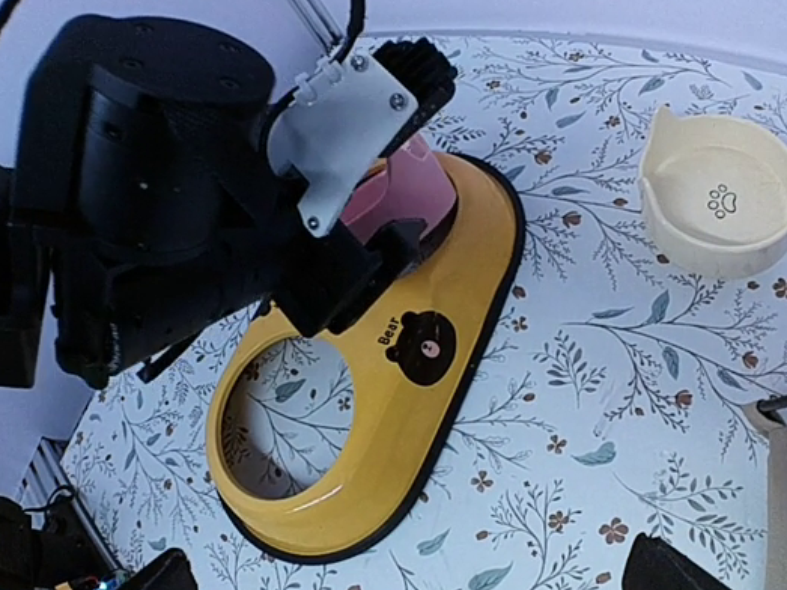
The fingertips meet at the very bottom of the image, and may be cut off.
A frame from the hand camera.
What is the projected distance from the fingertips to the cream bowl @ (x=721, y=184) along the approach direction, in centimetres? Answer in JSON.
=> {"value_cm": 27.6}
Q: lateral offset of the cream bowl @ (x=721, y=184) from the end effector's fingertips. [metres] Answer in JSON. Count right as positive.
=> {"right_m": 0.237}
